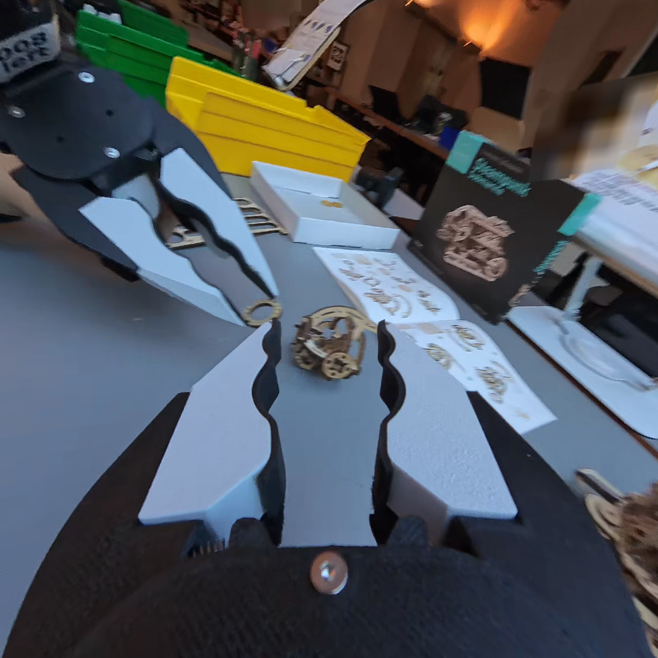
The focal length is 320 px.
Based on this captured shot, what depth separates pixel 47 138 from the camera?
17.4cm

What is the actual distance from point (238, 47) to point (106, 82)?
3.796 ft

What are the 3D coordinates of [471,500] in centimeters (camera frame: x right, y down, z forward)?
(2.9, 3.5, 6.2)

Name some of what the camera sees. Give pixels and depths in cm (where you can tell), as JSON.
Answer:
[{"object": "white tray", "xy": [324, 215]}, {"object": "black kit box", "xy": [498, 232], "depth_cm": 40.2}, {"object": "ring", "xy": [262, 311]}, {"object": "open instruction booklet", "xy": [407, 298], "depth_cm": 38.0}, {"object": "subassembly", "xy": [330, 350], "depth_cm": 22.8}]

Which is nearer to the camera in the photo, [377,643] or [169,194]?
[377,643]

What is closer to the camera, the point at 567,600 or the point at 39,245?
the point at 567,600

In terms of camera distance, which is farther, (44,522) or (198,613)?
(44,522)

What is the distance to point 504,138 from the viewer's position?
1879mm

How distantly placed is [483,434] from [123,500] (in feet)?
0.265

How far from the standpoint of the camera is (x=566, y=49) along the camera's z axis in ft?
13.245

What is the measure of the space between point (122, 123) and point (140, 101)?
1.8 cm

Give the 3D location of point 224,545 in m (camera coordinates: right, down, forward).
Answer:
(-0.021, 0.045, 0.064)

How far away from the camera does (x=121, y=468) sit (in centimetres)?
7.0

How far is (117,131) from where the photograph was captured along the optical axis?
188 millimetres

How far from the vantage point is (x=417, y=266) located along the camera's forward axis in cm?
50.1

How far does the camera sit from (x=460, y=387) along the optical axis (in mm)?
92

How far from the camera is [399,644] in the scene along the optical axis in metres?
0.040

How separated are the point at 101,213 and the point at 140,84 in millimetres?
656
